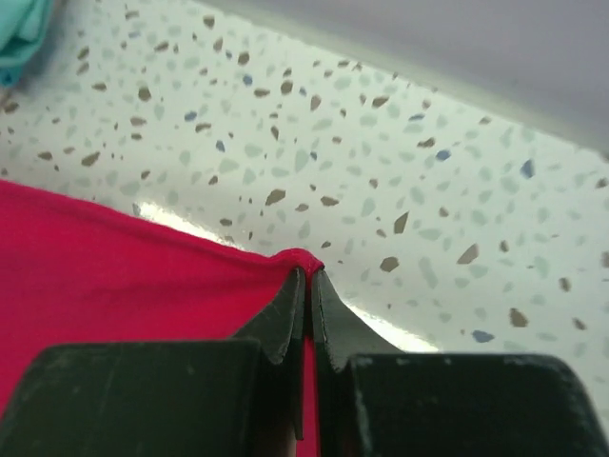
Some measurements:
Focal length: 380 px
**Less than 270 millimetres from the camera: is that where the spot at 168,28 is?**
No

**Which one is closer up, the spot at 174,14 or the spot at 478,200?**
The spot at 478,200

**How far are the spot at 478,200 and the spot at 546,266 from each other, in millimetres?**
92 millimetres

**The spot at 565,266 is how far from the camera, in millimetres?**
366 millimetres

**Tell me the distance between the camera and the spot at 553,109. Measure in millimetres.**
409 millimetres

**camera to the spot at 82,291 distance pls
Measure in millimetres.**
275 millimetres

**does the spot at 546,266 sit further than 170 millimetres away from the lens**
Yes

